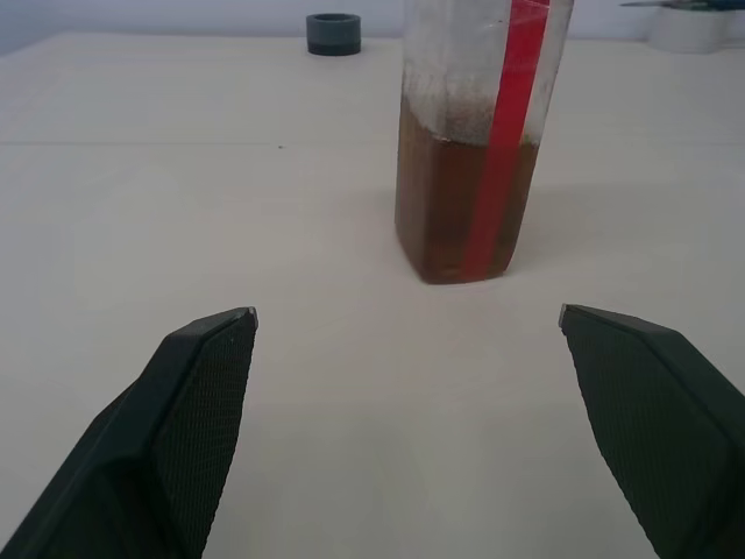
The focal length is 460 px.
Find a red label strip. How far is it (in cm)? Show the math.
Pixel: (490, 214)
Opposite edges: (490, 137), (519, 142)
Size in pixels = sqrt((519 - 490)**2 + (142 - 137)**2) = 29 px
Real size ~ 1.1 cm
Depth = focal length * real size / size in pixels = 460 * 1.1 / 29 = 17.4 cm
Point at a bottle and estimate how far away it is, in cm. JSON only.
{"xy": [482, 58], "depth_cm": 15.1}
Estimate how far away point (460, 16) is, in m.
0.145
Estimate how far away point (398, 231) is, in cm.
22.3
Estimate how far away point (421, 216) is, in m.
0.189
